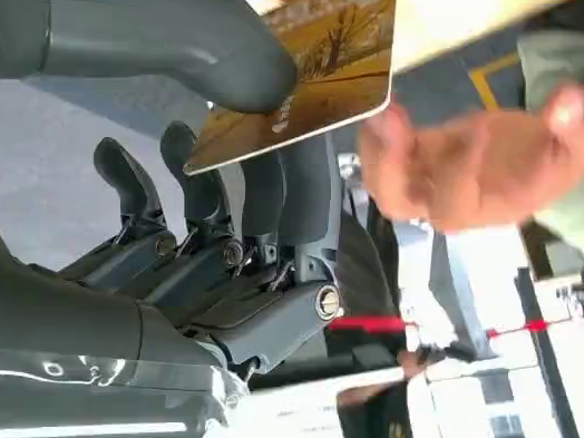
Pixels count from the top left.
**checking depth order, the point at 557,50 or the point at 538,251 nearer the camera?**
point at 557,50

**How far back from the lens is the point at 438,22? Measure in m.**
0.44

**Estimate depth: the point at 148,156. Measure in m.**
2.10

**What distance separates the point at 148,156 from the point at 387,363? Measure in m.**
1.46

